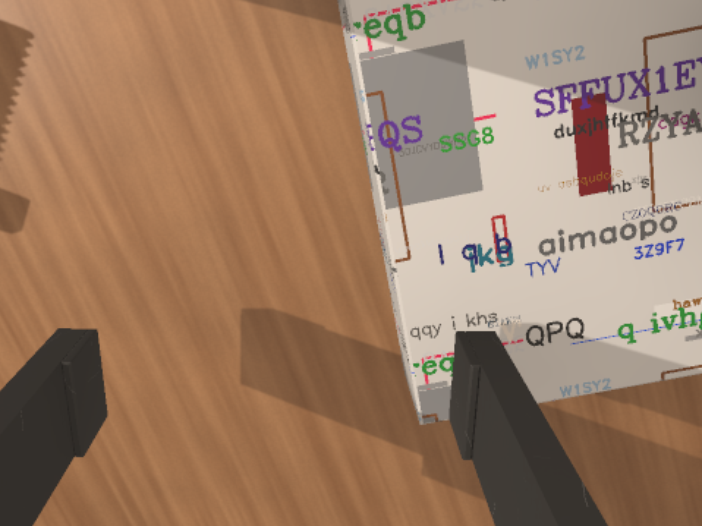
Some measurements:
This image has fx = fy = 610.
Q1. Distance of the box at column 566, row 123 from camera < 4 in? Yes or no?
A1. no

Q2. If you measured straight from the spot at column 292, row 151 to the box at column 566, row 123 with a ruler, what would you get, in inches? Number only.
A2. 2.8

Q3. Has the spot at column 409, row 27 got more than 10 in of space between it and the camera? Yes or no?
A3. no

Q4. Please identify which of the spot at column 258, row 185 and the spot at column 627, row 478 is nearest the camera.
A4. spot at column 258, row 185

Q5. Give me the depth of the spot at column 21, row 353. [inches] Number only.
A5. 7.0

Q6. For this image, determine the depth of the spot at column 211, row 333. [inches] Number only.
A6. 7.1

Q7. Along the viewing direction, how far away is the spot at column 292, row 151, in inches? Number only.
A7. 6.5

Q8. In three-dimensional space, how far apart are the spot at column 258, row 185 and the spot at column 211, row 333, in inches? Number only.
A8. 1.9

